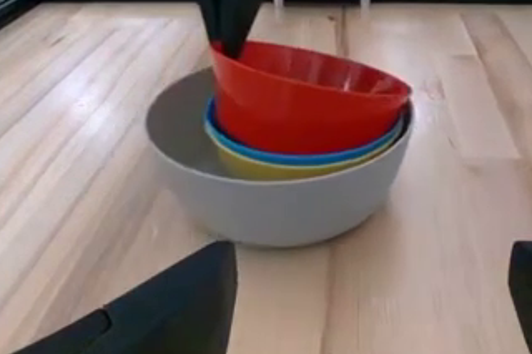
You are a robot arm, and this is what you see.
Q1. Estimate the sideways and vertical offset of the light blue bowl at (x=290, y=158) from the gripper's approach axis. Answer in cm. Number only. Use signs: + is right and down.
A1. [-3.1, 3.1]

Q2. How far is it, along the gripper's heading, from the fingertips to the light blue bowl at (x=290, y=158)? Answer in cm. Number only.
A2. 17.0

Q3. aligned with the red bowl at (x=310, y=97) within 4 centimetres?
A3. yes

